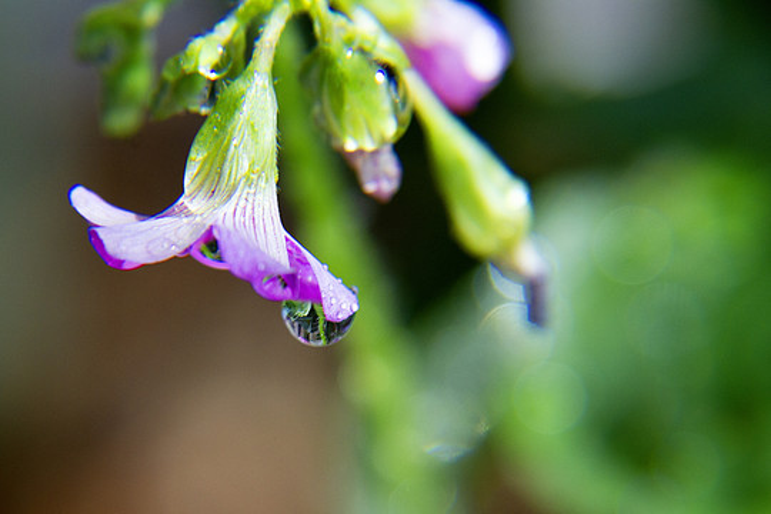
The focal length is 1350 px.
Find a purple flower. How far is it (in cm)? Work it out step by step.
Location: (224, 209)
Edges: (76, 186), (356, 297)
Apparent span = sqrt((356 - 76)^2 + (297 - 186)^2) = 301 px
True span: about 1.5 cm
Distance = focal length * true span / apparent span = 1350 * 1.5 / 301 = 6.7 cm
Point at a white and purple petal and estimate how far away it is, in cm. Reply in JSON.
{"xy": [321, 283], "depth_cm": 6.4}
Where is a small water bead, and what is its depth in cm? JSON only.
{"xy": [313, 324], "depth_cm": 6.9}
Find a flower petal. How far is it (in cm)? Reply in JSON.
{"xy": [149, 239], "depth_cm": 6.6}
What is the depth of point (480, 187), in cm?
8.7
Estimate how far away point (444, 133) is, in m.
0.09
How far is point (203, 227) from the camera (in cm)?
6.9
